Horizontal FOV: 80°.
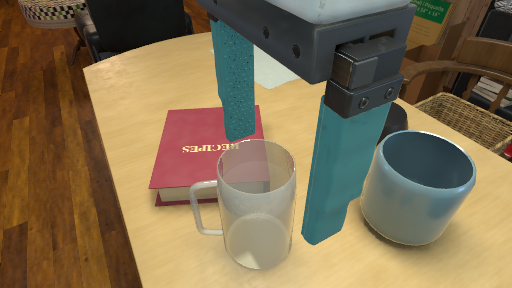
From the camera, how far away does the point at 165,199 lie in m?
0.693

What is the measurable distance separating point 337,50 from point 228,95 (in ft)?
0.417

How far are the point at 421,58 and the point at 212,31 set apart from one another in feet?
9.228

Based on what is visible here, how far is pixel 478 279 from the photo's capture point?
1.825ft

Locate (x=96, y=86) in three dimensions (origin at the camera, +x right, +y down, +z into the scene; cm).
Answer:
(-58.6, -21.1, 111.5)

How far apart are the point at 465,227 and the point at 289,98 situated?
0.609 meters

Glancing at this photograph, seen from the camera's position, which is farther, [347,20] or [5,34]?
[5,34]

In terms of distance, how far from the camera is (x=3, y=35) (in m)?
4.001

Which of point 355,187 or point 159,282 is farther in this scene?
point 159,282

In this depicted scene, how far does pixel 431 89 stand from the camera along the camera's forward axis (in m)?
2.392

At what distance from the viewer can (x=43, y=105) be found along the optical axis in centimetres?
270.1

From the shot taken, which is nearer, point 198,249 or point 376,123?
point 376,123

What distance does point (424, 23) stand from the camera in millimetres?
2668

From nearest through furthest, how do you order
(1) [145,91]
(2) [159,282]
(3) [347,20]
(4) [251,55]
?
(3) [347,20] < (4) [251,55] < (2) [159,282] < (1) [145,91]

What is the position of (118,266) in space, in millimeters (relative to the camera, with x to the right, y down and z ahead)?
(-701, 624, 1547)

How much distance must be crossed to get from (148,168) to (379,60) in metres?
0.761

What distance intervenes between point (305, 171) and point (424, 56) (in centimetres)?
230.1

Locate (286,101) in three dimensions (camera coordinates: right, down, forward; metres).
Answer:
(0.102, -0.143, 1.018)

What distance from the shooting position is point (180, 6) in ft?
7.651

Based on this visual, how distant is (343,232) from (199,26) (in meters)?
4.050

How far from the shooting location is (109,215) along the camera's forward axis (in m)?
1.788

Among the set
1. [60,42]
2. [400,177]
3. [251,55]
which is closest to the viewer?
[251,55]

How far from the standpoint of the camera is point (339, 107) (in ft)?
0.362
